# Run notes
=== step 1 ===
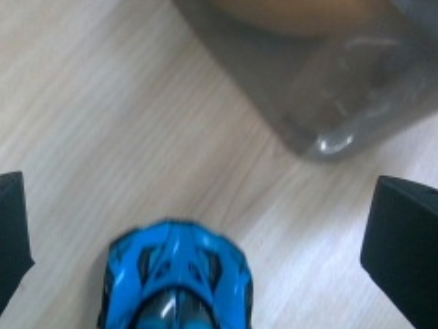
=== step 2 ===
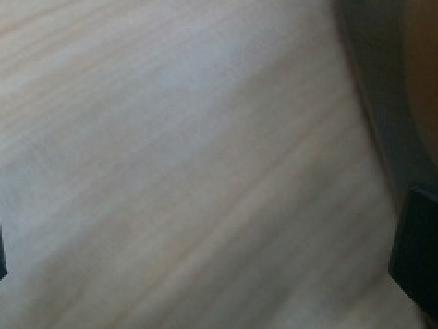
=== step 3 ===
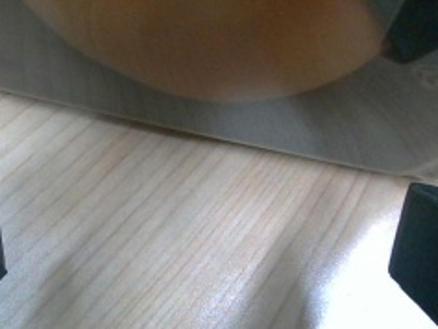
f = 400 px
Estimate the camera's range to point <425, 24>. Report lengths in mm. 76
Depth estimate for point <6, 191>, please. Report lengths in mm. 115
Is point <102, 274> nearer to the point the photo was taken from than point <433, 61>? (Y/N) N
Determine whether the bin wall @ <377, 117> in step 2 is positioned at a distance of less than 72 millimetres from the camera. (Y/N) N
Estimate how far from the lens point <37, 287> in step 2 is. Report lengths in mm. 108
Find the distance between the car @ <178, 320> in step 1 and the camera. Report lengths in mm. 167
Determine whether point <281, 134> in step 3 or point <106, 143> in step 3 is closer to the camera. point <281, 134> in step 3
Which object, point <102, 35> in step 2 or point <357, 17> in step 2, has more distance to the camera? point <357, 17> in step 2
